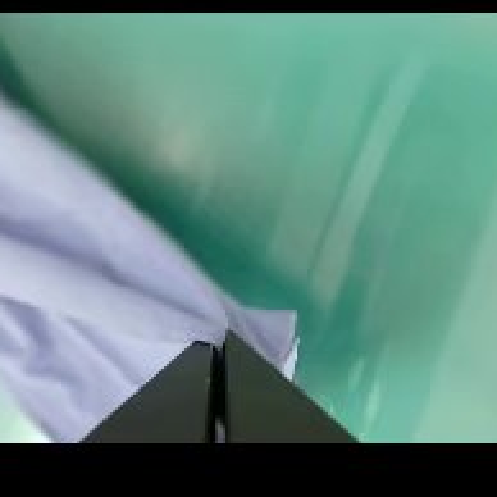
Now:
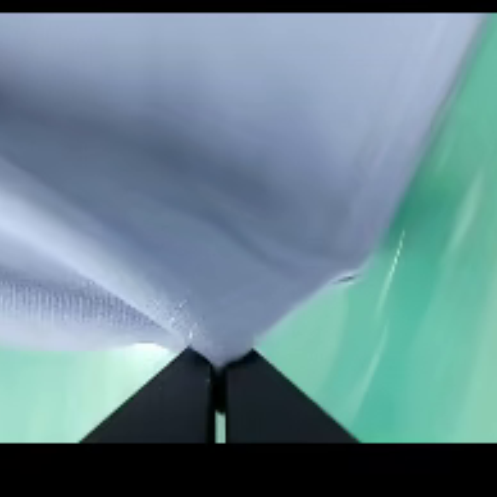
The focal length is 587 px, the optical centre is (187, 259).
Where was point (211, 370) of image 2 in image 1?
on the gripper
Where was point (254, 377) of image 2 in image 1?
on the gripper
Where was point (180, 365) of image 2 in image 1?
on the gripper
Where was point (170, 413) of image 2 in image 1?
on the gripper
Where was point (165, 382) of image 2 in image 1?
on the gripper
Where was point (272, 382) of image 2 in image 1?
on the gripper
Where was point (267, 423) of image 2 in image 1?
on the gripper
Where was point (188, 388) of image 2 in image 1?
on the gripper
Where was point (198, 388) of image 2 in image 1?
on the gripper
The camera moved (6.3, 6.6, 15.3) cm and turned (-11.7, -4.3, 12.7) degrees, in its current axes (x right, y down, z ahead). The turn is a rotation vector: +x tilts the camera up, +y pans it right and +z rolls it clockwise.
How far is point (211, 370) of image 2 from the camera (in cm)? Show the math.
Match in image 1: it moves with the camera, so can't triangulate
Depth ≈ 13.8 cm
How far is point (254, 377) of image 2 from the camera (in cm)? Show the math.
Match in image 1: it moves with the camera, so can't triangulate
Depth ≈ 13.4 cm
